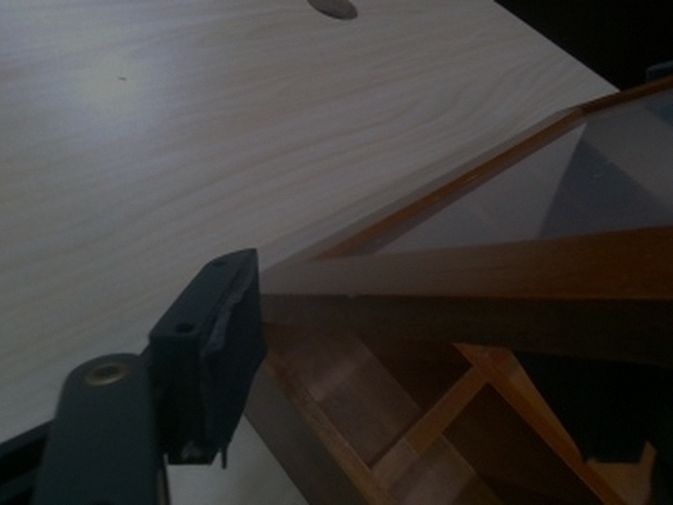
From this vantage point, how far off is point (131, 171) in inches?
9.6 in
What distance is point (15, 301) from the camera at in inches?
7.3 in
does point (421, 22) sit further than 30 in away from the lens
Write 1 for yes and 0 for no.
0
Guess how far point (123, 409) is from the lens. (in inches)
2.4 in
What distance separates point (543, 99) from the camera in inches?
17.0 in
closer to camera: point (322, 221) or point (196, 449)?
Point (196, 449)
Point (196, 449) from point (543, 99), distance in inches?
18.0 in
